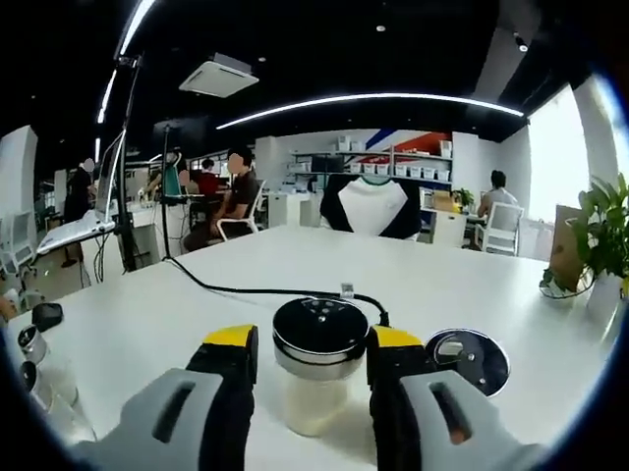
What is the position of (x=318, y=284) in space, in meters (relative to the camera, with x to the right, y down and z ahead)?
(0.015, 0.101, 0.415)

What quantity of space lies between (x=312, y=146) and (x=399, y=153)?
2.417m

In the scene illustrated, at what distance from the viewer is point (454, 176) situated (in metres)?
3.746

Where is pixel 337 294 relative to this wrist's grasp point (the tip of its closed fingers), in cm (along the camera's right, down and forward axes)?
(2.4, 2.5, 13.9)

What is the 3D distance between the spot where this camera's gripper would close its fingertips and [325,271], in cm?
35.2

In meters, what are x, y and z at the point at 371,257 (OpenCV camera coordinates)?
(0.176, 0.066, 0.583)

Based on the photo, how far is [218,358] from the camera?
2.64 inches

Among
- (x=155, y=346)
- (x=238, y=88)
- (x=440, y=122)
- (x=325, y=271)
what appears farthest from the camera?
(x=440, y=122)

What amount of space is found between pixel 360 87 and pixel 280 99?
1.657 metres

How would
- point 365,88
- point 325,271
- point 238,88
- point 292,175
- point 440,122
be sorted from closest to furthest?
point 325,271 → point 238,88 → point 365,88 → point 440,122 → point 292,175

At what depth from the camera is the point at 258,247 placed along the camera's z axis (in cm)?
63.2

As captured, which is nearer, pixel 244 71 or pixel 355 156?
pixel 244 71

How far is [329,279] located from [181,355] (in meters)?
0.327

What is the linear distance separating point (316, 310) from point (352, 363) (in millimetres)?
40

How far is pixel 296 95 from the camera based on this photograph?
349.6 cm

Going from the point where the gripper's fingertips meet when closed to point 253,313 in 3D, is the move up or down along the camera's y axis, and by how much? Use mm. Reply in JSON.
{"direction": "down", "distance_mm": 70}

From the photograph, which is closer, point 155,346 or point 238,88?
point 155,346

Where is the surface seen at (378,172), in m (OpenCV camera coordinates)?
(1.632, -1.518, 4.669)

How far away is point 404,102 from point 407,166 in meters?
1.516

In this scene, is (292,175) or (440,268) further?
(292,175)

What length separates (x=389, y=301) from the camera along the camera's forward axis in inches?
13.58

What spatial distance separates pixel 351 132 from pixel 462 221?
3967 mm

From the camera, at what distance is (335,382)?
0.092 metres

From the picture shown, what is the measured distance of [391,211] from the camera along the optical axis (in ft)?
2.900

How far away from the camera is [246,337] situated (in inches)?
3.55

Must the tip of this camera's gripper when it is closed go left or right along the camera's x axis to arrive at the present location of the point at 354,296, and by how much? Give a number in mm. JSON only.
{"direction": "right", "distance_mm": 44}

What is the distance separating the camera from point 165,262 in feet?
1.516
